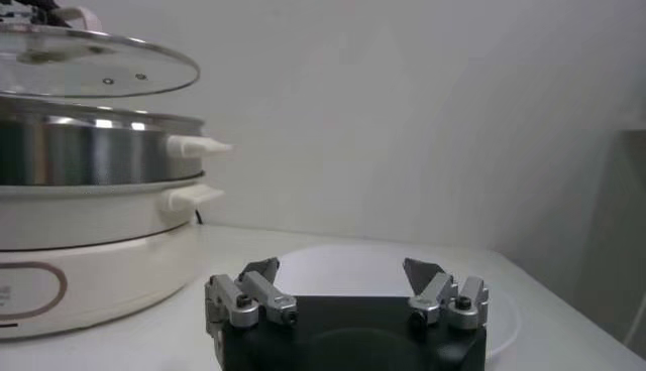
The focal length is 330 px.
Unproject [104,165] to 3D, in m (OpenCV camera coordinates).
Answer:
(-0.210, -0.020, 0.310)

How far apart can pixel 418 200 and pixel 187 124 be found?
0.507 m

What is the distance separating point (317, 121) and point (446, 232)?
0.375 meters

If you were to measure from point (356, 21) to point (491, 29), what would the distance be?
271 millimetres

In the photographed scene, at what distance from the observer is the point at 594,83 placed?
66.8 centimetres

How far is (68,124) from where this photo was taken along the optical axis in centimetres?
28.9

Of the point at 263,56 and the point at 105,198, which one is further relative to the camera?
the point at 263,56

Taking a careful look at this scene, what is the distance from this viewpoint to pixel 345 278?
50.0 centimetres

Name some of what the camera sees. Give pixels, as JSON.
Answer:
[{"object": "cover", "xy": [97, 64]}]

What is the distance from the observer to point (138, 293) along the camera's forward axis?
357 millimetres

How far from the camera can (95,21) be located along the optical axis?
0.385 meters

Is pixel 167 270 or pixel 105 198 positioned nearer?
pixel 105 198

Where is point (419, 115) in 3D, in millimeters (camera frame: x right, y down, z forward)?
(195, -151, 695)

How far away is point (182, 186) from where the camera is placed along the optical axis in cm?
38.7

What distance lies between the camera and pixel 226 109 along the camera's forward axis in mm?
711

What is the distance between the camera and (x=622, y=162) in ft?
2.272

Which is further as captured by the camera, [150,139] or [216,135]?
[216,135]

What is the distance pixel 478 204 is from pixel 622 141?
316 mm
